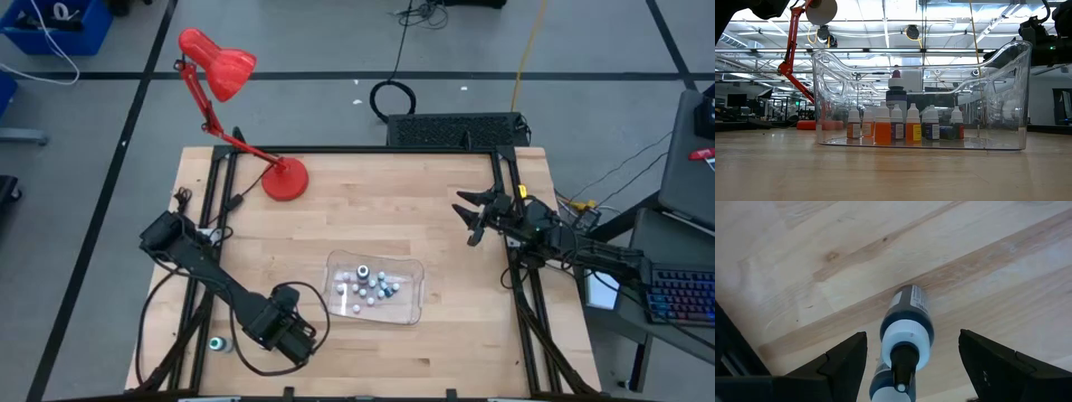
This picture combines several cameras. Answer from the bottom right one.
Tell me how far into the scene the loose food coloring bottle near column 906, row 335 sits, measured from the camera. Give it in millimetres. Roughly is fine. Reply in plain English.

That's 104 millimetres.

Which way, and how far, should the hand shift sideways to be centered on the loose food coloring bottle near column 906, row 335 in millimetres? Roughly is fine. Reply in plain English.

4 millimetres left to line up with the loose food coloring bottle near column 906, row 335.

